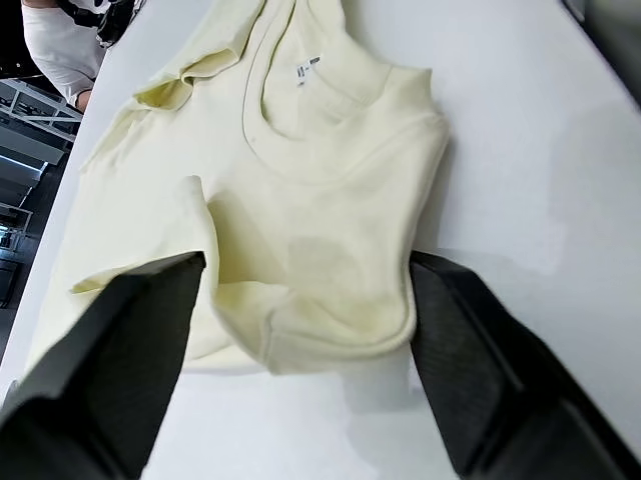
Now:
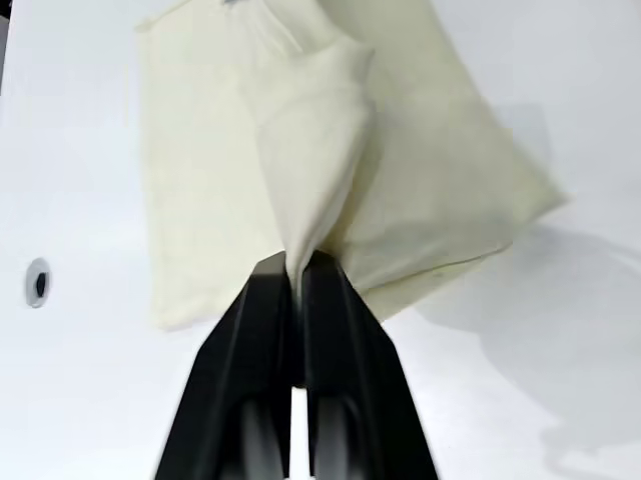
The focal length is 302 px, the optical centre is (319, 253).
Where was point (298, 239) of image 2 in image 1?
moved
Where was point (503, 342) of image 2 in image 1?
out of view
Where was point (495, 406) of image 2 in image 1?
out of view
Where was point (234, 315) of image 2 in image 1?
on the gripper
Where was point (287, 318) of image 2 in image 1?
on the gripper
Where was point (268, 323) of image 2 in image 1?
on the gripper
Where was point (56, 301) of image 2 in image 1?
out of view
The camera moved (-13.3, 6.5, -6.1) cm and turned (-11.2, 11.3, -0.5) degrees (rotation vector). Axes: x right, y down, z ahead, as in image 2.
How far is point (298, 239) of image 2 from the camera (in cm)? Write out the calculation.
In image 1: it moved, so can't triangulate
Depth ≈ 8.1 cm
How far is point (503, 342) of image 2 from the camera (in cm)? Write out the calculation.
In image 1: out of view, so can't triangulate
Depth ≈ 15.0 cm
